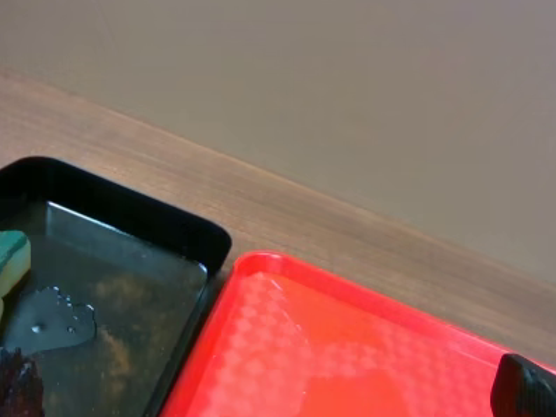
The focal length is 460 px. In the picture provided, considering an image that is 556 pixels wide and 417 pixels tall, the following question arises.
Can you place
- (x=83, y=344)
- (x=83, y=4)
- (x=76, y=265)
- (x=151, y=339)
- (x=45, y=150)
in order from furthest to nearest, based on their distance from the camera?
(x=83, y=4) > (x=45, y=150) > (x=76, y=265) > (x=151, y=339) > (x=83, y=344)

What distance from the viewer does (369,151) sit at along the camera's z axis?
0.606 meters

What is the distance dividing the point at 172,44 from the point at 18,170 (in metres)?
0.288

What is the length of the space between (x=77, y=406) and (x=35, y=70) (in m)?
0.519

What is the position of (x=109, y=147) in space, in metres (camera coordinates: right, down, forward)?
(-0.196, -0.071, 0.526)

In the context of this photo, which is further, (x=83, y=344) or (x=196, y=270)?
(x=196, y=270)

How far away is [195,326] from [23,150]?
276mm

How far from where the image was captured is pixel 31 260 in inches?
12.88

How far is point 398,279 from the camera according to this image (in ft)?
1.668

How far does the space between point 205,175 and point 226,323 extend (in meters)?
0.250

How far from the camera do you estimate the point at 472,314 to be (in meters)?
0.501

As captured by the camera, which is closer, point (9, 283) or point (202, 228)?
point (9, 283)

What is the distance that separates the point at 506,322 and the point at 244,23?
464 millimetres

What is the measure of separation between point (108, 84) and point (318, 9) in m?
0.292

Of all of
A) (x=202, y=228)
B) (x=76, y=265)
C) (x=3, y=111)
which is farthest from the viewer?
(x=3, y=111)

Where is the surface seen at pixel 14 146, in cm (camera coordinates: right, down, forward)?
(-26.8, -6.3, 45.6)

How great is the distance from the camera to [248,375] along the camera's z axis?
1.021 feet

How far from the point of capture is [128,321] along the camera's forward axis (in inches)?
12.31

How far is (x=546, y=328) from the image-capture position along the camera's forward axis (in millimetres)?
535

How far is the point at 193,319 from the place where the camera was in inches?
13.20

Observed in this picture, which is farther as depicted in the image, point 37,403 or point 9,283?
point 9,283

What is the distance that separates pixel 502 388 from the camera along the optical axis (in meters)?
0.092

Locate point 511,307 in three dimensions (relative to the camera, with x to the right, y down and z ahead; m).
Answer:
(0.280, 0.119, 0.546)
